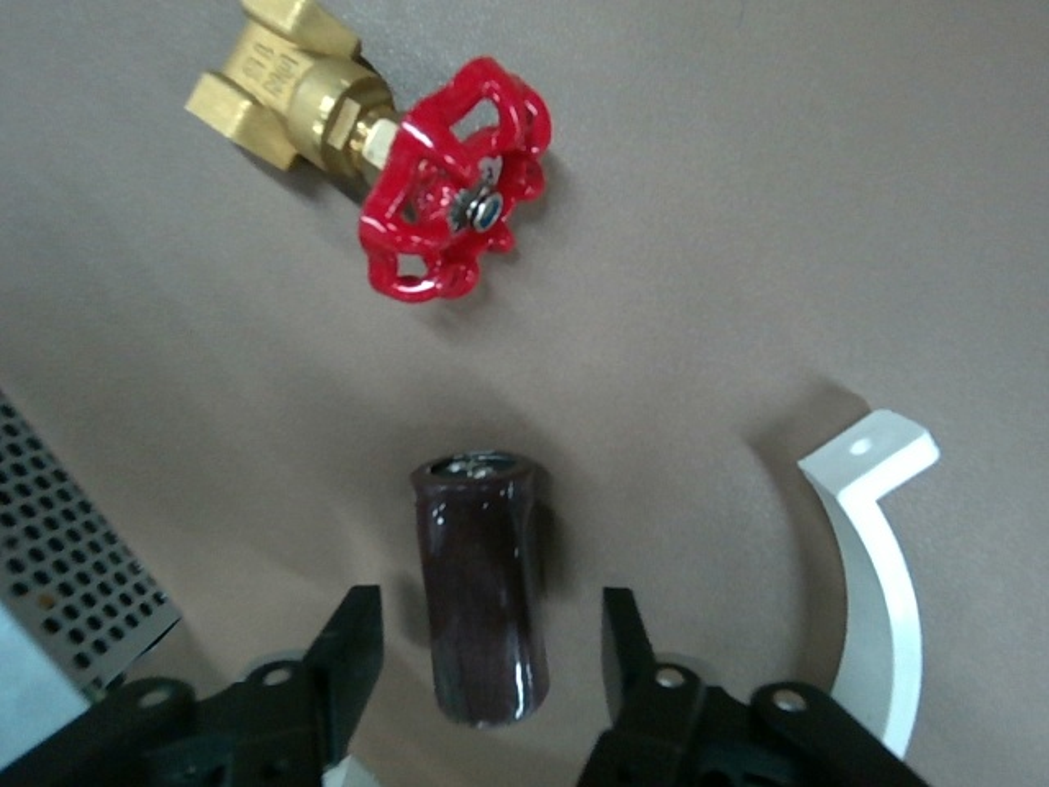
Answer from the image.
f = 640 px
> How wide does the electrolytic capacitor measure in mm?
28 millimetres
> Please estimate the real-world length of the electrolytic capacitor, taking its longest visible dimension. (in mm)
66 millimetres
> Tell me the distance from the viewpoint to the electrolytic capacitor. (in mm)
146 millimetres
